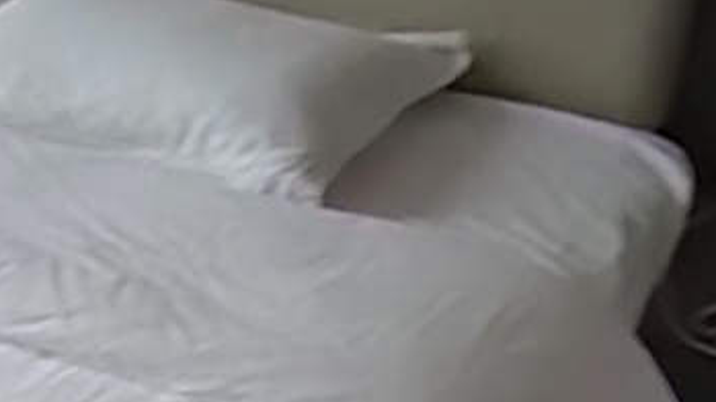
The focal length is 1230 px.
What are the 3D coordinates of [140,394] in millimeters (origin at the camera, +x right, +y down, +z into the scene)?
(-218, 195, 1219)

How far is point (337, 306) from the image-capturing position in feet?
4.261

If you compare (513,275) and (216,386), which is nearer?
(216,386)

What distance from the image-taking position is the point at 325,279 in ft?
4.395

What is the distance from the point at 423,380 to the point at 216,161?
537 millimetres

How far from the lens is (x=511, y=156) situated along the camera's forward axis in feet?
5.676

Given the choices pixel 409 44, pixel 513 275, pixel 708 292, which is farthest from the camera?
pixel 409 44

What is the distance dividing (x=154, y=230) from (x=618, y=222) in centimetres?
62.4

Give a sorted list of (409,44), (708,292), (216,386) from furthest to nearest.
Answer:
(409,44) → (708,292) → (216,386)

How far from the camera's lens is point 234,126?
64.53 inches

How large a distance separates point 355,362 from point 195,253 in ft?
0.933

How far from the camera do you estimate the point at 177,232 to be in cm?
144.9

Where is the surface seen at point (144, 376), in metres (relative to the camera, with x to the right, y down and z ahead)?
(-0.216, 0.178, 1.232)

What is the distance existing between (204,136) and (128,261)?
1.113 feet

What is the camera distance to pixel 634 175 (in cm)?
175.6

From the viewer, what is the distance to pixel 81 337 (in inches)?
50.21

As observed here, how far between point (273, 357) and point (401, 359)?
12.8 centimetres

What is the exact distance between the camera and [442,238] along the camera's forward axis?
1.491 meters

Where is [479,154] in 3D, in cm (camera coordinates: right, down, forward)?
(16.5, -6.3, 173.2)

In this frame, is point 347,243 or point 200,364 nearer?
point 200,364

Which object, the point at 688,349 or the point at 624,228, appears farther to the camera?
the point at 624,228

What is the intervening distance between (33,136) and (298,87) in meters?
0.378

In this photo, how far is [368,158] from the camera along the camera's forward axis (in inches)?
66.02
